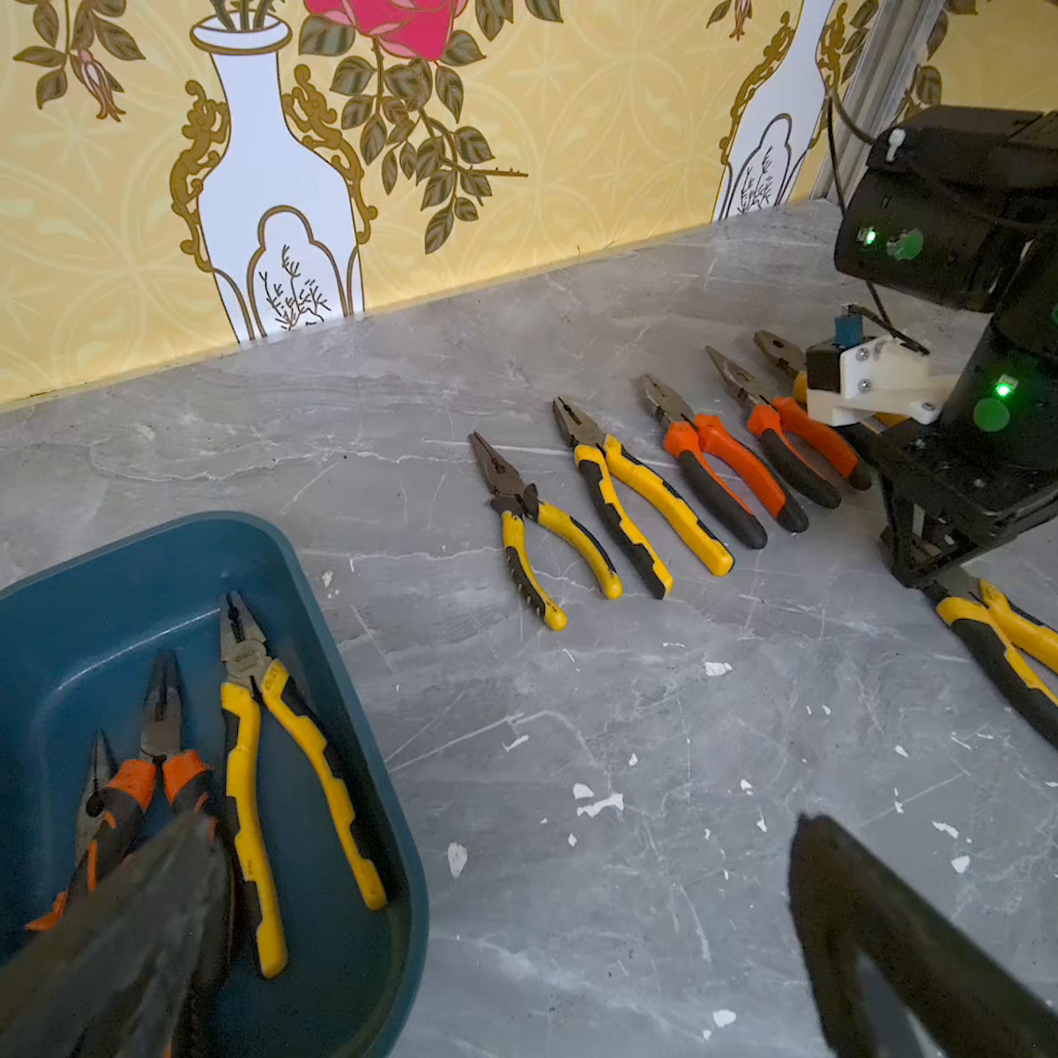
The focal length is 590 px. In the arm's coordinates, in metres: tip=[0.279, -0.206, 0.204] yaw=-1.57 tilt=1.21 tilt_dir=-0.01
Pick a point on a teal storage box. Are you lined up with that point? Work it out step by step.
Teal storage box: pixel (8, 659)
Spot straight below the gripper: (484, 990)
Error right in the image: about -0.234 m
Error up in the image: about 0.117 m
Image right, in the arm's axes = (cos(yaw), sin(yaw)) = (cos(-1.57), sin(-1.57)) = (0.001, -1.000)
Image up, in the arm's axes = (-sin(yaw), cos(yaw)) = (1.000, 0.001)
Move = error right * image right + error up * image up = -0.234 * (0.001, -1.000) + 0.117 * (1.000, 0.001) = (0.117, 0.234) m
Target = tip + move = (0.279, -0.206) + (0.117, 0.234) = (0.396, 0.028) m
Length of the move = sqrt(0.117^2 + 0.234^2) = 0.262 m
Lined up (within 0.02 m)? 0.262 >= 0.02, so no
